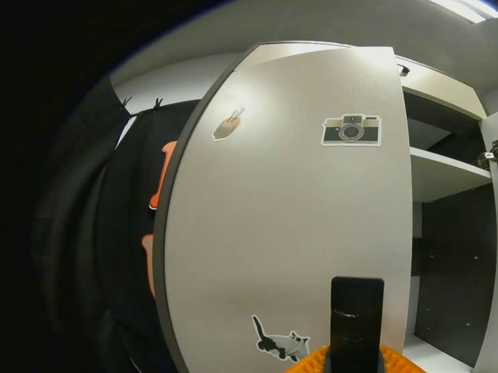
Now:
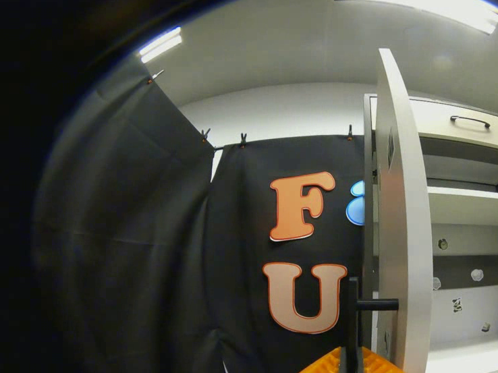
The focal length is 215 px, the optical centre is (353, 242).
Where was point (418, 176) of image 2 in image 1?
moved
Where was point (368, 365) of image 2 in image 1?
on the gripper
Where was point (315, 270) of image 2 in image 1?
hidden
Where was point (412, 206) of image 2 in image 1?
moved
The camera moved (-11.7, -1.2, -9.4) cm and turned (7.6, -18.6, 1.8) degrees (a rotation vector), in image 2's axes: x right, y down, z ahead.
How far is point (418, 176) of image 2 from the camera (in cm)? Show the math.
Same point in image 1: it moved, so can't triangulate
Depth ≈ 14.7 cm
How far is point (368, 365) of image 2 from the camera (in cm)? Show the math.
Same point in image 1: it moves with the camera, so can't triangulate
Depth ≈ 11.7 cm
